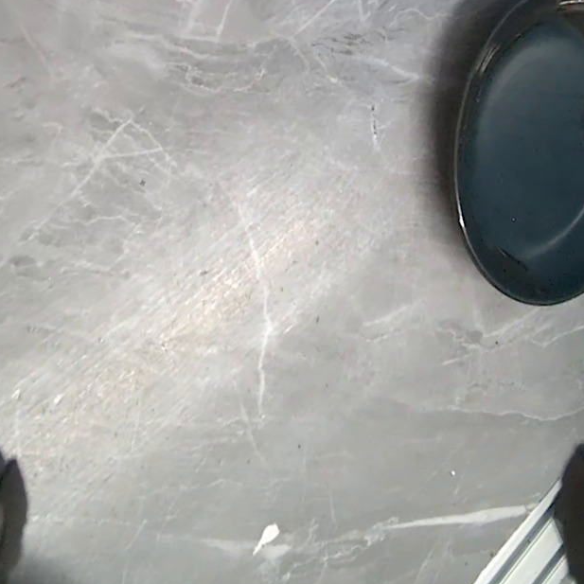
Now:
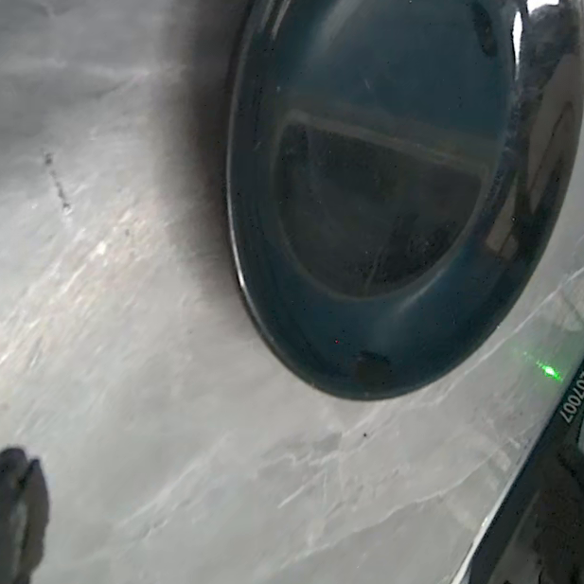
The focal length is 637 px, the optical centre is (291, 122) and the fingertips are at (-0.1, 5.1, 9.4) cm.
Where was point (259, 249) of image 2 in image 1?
[466, 181]
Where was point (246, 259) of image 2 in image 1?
[460, 184]
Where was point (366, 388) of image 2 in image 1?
[511, 286]
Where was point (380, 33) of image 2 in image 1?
[532, 83]
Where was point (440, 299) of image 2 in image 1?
[556, 255]
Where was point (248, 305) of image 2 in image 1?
[457, 204]
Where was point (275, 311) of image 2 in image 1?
[468, 217]
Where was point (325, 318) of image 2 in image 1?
[495, 236]
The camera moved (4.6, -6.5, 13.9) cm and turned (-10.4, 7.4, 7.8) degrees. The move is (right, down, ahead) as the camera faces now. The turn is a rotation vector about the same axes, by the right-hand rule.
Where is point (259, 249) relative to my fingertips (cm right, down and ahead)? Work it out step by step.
Same point in image 1: (466, 181)
Lens distortion: small
Corrected for the turn = (466, 181) rotated by (10.4, -7.4, -7.8) degrees = (379, 47)
Parallax in y = 47 − 249 = -202 px
Pixels from centre = 47 − 122 = -75 px
Depth = (focal length × move down − pixels from centre × move ahead) / parallax = (637 × (-6.5) − (-75) × 13.9) / (-202) = (-4140.5 − (-1042.5)) / (-202) = -3098 / (-202) = 15.3 cm
Right of the camera ≈ -0.8 cm
Down from the camera ≈ 2.8 cm
From the fingertips = (right, down, depth) − fingertips = (-0.8, 2.8, 15.3) − (-0.1, 5.1, 9.4) = (-0.7, -2.3, 5.9) cm
Between the fingers? no
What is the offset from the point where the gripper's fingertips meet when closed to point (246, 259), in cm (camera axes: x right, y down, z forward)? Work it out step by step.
Same point in image 1: (460, 184)
Lens distortion: small
Corrected for the turn = (460, 184) rotated by (10.4, -7.4, -7.8) degrees = (373, 51)
Parallax in y = 51 − 259 = -208 px
Pixels from centre = 51 − 122 = -71 px
Depth = (focal length × move down − pixels from centre × move ahead) / parallax = (637 × (-6.5) − (-71) × 13.9) / (-208) = (-4140.5 − (-986.9)) / (-208) = -3153.6 / (-208) = 15.2 cm
Right of the camera ≈ -1.1 cm
Down from the camera ≈ 3.0 cm
From the fingertips = (right, down, depth) − fingertips = (-1.1, 3.0, 15.2) − (-0.1, 5.1, 9.4) = (-1.0, -2.1, 5.8) cm
Between the fingers? no
